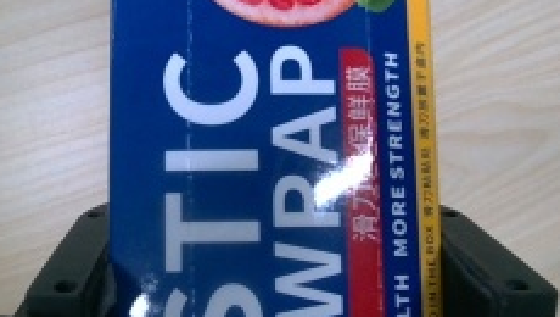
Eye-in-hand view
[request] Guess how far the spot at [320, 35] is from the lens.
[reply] 9.1 cm
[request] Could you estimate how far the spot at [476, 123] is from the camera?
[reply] 31.5 cm
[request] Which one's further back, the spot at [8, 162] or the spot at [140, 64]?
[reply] the spot at [8, 162]
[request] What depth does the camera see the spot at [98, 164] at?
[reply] 24.9 cm
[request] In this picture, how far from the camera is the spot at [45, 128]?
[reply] 24.2 cm
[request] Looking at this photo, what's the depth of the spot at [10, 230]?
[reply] 23.4 cm
